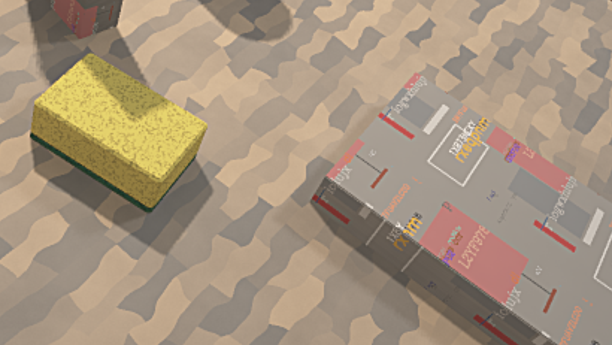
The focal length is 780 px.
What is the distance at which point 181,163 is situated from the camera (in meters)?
0.547

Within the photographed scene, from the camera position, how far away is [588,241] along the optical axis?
63.6 centimetres

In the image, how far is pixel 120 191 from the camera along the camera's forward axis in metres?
0.543

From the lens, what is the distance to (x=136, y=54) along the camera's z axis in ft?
2.087

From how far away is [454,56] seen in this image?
783 millimetres

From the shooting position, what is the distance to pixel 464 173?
2.079ft

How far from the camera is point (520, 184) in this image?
0.648 m

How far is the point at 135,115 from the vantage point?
0.543m

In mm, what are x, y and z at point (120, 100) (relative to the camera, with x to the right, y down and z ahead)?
(-133, -51, 547)

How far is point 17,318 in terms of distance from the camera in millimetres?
466
